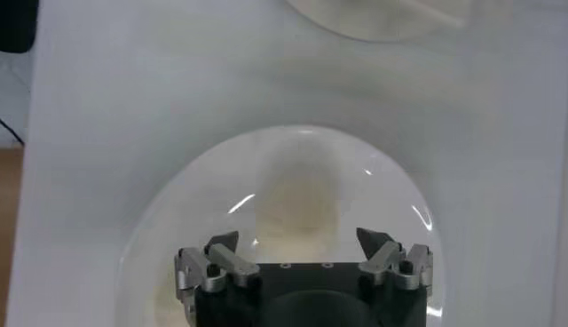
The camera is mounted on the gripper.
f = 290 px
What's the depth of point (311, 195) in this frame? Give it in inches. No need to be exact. About 11 inches.
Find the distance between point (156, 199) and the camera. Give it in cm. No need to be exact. 24 centimeters from the camera.
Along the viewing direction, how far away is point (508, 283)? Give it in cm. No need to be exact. The depth is 37 centimeters.
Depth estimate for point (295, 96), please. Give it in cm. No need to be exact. Approximately 29 centimeters.
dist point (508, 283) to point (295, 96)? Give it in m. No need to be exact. Roughly 0.35 meters in a straight line.
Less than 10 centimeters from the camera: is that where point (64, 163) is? no
